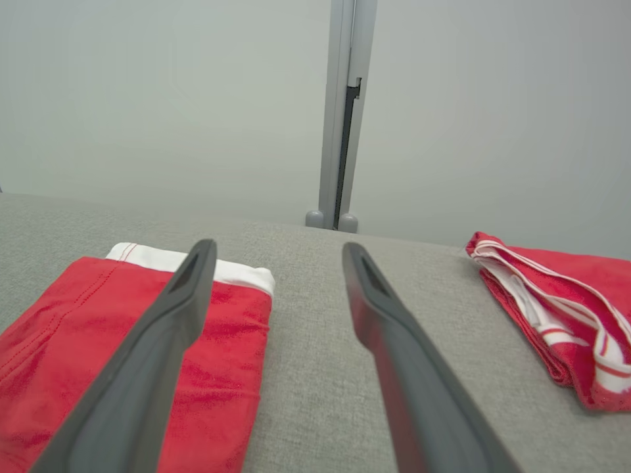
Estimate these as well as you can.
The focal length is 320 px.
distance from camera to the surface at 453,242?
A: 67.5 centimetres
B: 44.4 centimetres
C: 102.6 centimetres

A

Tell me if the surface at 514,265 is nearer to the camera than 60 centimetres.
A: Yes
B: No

A

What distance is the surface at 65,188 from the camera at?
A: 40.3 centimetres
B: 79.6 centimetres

B

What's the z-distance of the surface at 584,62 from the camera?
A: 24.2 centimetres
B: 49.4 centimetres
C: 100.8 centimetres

B

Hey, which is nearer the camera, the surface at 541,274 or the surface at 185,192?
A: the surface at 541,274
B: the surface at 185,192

A

